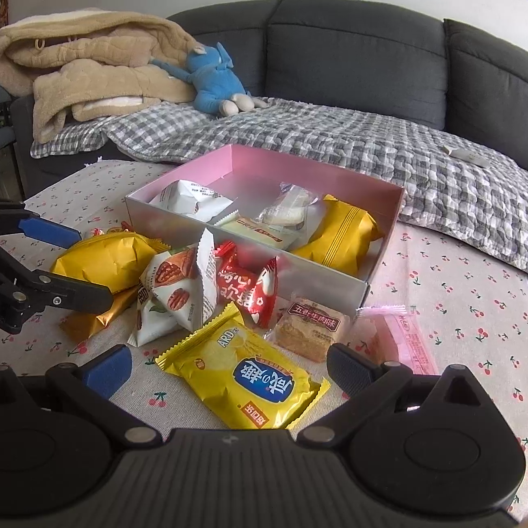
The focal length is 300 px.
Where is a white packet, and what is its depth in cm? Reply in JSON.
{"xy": [187, 198], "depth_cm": 27.5}
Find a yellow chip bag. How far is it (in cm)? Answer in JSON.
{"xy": [113, 261], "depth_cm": 21.7}
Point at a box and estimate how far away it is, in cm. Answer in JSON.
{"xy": [248, 175], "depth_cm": 41.7}
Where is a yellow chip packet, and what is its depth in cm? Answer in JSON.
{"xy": [234, 371], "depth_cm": 16.2}
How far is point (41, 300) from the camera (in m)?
0.13
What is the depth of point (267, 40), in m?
0.75
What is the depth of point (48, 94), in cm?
60.6
